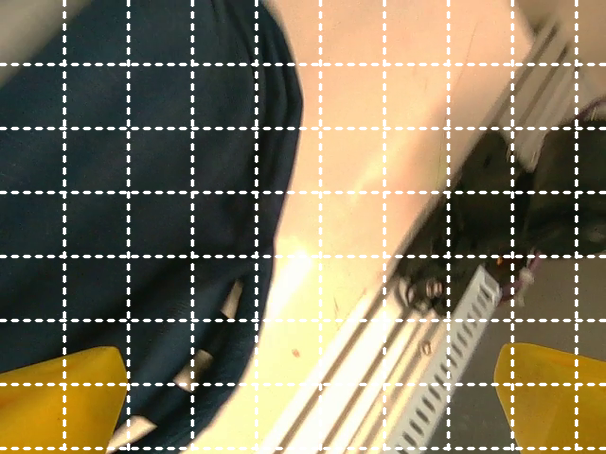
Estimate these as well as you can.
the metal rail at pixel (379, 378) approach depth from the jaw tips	14 cm.
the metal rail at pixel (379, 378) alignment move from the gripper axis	6 cm right / 17 cm down.
